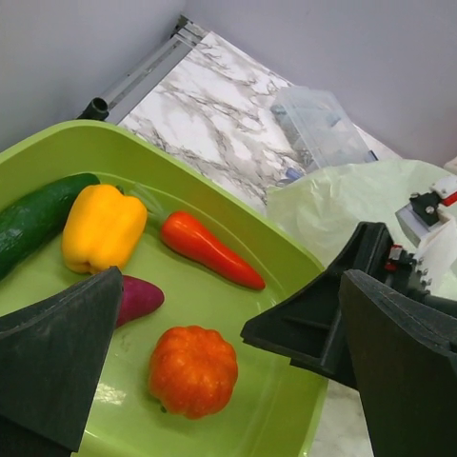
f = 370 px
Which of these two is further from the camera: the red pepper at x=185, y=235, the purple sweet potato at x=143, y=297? The red pepper is the farther one.
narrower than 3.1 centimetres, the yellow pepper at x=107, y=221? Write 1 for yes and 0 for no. 0
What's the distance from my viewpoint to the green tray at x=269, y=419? I'd say 36 centimetres.
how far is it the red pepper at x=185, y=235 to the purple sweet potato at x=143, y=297 About 9 centimetres, straight-line.
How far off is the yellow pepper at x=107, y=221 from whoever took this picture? It's roughly 34 centimetres from the lens.
